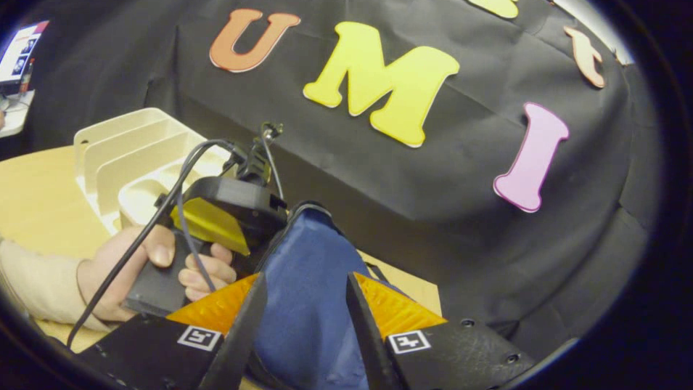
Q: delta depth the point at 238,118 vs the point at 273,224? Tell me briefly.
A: 493 millimetres.
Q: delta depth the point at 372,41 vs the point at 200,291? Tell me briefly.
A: 388 millimetres.
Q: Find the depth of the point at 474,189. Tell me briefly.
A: Around 532 millimetres.
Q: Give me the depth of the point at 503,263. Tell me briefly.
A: Roughly 564 millimetres.
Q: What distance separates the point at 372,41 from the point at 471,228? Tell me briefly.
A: Straight line: 621 millimetres.
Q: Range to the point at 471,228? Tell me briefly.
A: Its depth is about 565 millimetres.
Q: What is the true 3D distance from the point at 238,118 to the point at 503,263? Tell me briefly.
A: Approximately 951 millimetres.
